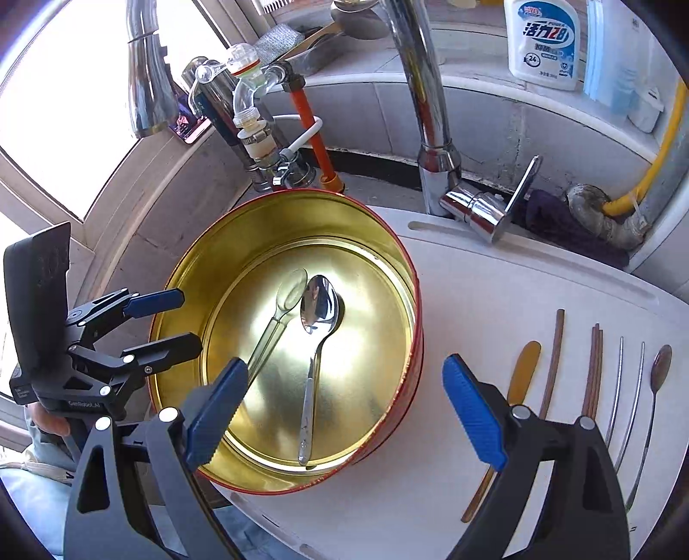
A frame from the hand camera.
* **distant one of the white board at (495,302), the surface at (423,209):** the surface at (423,209)
